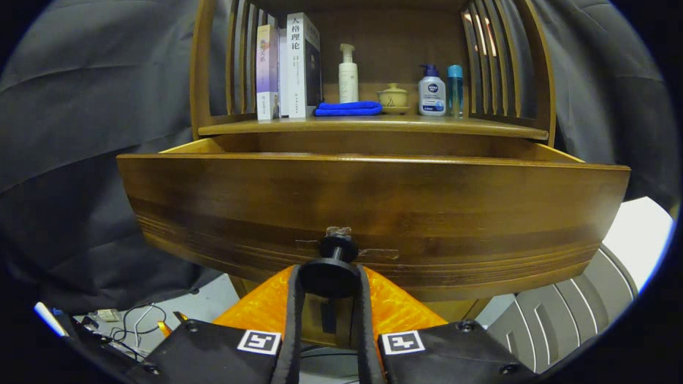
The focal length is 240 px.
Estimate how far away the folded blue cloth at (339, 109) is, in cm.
49.4
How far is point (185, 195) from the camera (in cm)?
17.3
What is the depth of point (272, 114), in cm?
47.0
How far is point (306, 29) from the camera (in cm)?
42.0
